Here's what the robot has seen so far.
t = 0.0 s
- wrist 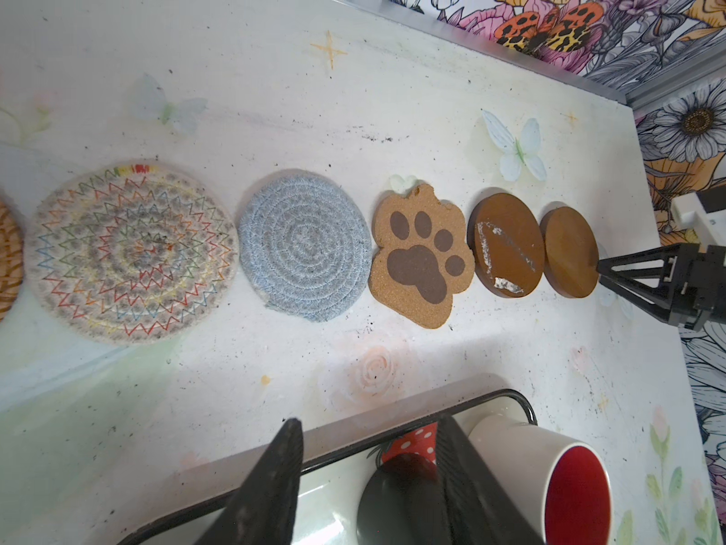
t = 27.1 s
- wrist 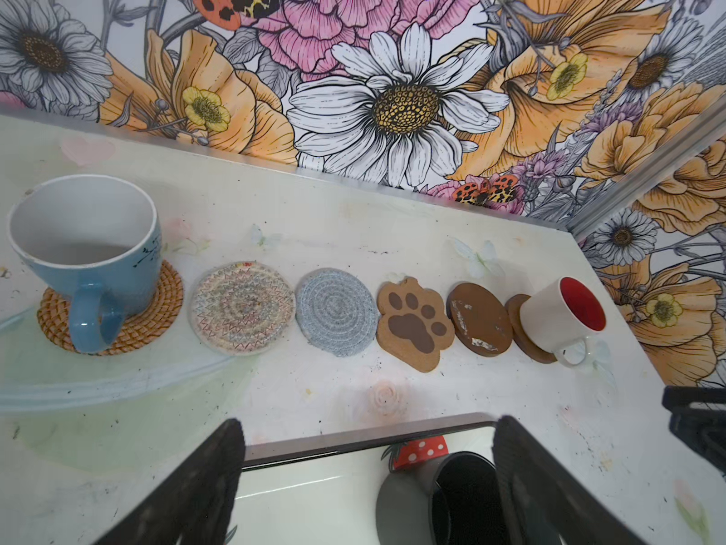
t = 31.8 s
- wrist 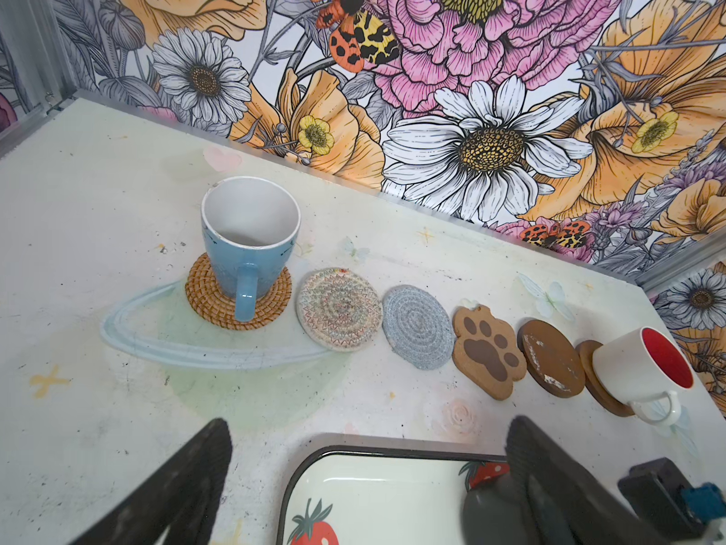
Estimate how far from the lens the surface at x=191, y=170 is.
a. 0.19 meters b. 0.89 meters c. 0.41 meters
c
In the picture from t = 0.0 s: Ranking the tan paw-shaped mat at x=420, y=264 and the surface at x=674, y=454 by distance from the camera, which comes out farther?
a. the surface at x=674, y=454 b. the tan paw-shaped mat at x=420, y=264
a
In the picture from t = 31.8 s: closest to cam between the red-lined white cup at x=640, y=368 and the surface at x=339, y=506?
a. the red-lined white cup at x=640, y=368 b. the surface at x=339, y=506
b
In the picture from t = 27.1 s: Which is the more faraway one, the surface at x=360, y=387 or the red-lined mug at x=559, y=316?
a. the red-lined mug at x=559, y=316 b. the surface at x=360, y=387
a
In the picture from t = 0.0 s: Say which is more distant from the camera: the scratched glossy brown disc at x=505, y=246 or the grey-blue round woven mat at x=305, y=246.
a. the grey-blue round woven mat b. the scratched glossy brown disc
b
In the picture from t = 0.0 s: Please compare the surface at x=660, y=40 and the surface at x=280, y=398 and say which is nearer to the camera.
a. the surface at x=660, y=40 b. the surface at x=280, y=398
b
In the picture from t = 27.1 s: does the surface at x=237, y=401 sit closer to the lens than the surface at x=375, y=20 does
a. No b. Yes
b
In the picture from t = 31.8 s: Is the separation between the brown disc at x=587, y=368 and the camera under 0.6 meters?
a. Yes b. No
a
